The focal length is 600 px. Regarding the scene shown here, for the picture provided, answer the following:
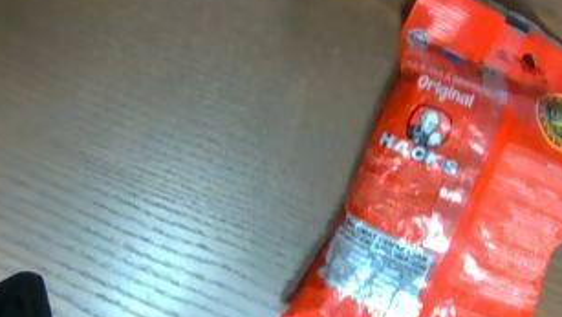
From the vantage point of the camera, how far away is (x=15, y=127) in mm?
276

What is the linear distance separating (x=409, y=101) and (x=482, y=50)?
3.9 cm

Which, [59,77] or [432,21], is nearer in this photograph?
[432,21]

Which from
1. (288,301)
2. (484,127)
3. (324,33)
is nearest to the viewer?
(484,127)

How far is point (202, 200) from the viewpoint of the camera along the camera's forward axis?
27.9 cm

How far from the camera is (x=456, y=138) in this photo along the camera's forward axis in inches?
9.42

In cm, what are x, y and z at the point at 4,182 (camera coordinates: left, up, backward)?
(12.5, -1.0, -28.0)

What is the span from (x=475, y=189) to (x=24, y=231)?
20.2 centimetres

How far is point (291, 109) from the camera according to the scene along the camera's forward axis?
10.68 inches

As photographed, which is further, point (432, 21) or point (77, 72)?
point (77, 72)

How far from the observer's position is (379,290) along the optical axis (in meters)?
0.252

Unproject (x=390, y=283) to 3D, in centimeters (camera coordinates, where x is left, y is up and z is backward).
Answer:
(-4.6, -5.1, -25.0)

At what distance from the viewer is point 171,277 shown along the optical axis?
285 mm

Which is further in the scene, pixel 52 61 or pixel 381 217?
pixel 52 61

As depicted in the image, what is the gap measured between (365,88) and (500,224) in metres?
0.083

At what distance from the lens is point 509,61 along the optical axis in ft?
0.807

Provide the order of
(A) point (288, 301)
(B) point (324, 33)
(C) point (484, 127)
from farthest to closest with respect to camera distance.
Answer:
(A) point (288, 301), (B) point (324, 33), (C) point (484, 127)

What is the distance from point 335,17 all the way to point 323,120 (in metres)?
0.047

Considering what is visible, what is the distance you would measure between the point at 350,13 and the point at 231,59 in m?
0.058

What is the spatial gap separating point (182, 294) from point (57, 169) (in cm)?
8.1

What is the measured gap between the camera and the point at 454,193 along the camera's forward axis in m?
0.242

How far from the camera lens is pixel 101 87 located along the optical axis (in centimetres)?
27.2

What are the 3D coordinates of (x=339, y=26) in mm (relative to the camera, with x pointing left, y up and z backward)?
(-27, 60, -265)
